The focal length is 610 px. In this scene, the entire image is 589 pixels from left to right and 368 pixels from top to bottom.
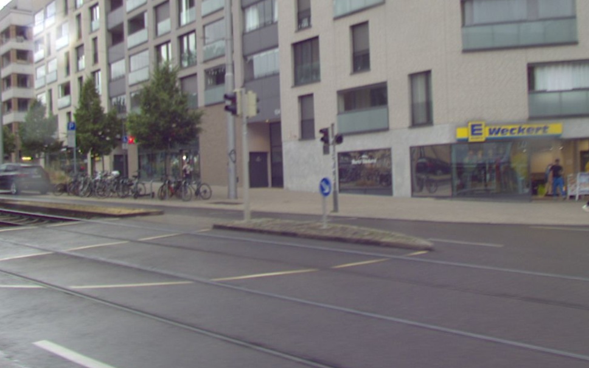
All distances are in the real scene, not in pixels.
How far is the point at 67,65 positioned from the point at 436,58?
44.2m

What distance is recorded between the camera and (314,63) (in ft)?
106

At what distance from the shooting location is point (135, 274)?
9447 millimetres

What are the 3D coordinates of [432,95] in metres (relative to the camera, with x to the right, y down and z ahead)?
(5.98, -3.75, 26.31)

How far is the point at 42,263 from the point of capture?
10.6 metres

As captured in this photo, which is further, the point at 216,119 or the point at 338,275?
the point at 216,119

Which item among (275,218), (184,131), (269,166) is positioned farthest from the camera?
(269,166)

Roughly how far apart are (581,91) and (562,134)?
1.97 metres

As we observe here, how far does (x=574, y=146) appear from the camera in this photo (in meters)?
26.5

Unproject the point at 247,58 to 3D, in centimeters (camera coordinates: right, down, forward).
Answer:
(-285, -736, 3643)

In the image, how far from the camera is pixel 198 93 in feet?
133

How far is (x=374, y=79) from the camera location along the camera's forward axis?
28.4 m

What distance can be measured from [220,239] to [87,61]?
46.5 meters

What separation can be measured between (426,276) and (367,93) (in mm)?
20861

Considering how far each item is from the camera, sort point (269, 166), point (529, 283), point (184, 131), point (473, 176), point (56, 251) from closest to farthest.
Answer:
point (529, 283) < point (56, 251) < point (184, 131) < point (269, 166) < point (473, 176)

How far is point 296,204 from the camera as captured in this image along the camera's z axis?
28047 millimetres

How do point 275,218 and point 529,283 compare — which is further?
point 275,218

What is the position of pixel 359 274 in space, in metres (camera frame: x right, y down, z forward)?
(0.95, 1.29, 8.96)

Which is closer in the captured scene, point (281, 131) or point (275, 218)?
point (275, 218)

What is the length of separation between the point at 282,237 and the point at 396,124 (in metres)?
15.9

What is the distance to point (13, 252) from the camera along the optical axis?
1196 centimetres

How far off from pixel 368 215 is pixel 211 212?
621 cm

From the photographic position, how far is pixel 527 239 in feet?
44.7
